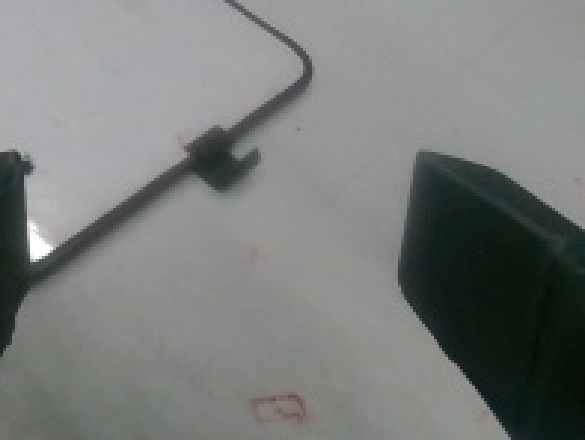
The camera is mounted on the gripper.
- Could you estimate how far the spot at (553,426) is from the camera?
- Roughly 3.3 inches from the viewpoint.
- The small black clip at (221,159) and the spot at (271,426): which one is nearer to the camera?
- The spot at (271,426), I think.
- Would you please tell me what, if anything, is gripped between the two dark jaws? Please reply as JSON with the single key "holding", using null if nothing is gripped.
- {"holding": null}
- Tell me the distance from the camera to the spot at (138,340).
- Depth: 6.3 inches.
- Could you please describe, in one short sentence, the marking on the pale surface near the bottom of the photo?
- It is a small, roughly rectangular red outline with red marks inside it.
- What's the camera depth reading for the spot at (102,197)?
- The spot at (102,197) sits about 6.9 inches away.
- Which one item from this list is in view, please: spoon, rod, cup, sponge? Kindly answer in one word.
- Rod
